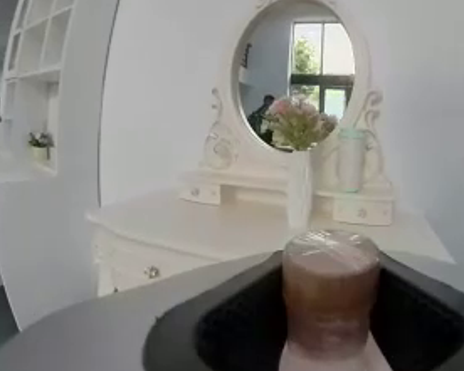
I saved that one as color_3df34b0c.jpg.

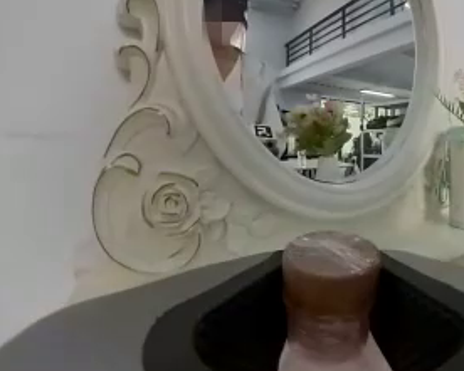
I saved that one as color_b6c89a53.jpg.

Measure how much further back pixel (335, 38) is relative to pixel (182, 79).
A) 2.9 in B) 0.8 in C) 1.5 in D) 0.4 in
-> A)
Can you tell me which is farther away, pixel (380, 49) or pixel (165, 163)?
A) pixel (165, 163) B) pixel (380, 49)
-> B)
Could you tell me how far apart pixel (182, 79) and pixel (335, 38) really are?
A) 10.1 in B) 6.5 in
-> A)
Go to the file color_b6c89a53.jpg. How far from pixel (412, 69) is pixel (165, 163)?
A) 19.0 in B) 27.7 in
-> A)
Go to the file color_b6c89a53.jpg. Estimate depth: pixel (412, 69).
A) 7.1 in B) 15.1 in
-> B)
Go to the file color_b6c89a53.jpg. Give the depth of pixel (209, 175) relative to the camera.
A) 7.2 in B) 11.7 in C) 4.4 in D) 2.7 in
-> B)
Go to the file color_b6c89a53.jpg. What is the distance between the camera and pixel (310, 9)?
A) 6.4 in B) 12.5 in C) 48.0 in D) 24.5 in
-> B)
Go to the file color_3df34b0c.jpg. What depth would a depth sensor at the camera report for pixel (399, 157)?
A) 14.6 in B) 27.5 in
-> B)
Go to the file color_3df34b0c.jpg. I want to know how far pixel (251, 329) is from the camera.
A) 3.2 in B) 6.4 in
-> A)
